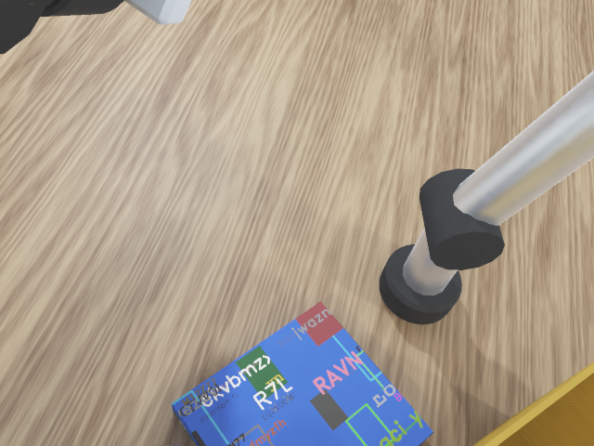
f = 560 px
Based on this photo, what's the distance between the box at (301, 394) and the surface at (529, 430) (meters)?
=> 0.21
How much is the distance from the surface at (287, 346) to the surface at (426, 248) (meters)?
=> 0.16
From where the camera stands, is the surface at (287, 346) or the surface at (576, 111) closer?
=> surface at (576, 111)
